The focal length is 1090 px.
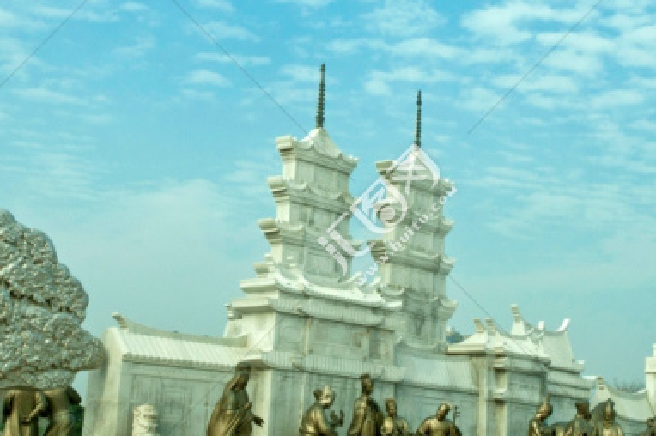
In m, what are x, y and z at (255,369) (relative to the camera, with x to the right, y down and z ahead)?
(-1.33, 2.81, 20.19)

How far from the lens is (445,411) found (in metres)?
21.6

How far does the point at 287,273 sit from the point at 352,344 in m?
2.08

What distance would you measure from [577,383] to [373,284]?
25.1 feet

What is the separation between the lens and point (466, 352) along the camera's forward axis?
25.1m

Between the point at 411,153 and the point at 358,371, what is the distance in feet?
41.3

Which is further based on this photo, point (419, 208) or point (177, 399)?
point (419, 208)

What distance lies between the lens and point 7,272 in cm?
1627

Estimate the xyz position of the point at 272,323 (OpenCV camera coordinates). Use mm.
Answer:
(-1043, 2008, 20702)

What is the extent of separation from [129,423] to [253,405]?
2.37 metres

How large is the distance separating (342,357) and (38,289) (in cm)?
705

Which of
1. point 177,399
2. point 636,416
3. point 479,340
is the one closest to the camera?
point 177,399

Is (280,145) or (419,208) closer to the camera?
(280,145)

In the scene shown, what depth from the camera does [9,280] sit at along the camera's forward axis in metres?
16.3

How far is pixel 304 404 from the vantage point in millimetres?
20673

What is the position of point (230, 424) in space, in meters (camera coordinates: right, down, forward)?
(-1.57, 3.38, 17.82)

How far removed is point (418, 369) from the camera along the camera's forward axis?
23718 millimetres

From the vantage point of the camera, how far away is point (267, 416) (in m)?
20.0

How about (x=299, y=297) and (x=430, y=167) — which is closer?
(x=299, y=297)

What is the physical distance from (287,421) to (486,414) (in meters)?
6.25

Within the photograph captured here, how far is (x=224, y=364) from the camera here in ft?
66.1

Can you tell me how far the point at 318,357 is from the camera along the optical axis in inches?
829

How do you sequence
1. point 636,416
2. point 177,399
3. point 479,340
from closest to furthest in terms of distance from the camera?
1. point 177,399
2. point 479,340
3. point 636,416
